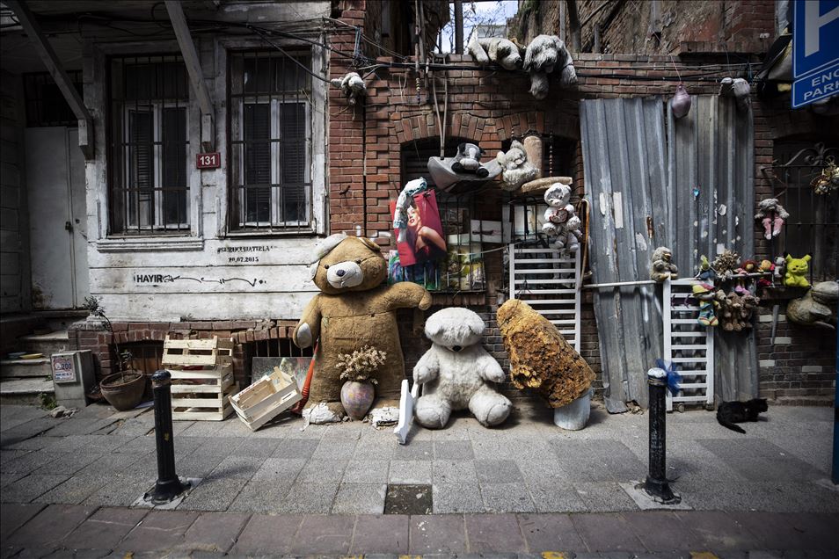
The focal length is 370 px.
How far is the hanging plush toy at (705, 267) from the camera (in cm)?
434.8
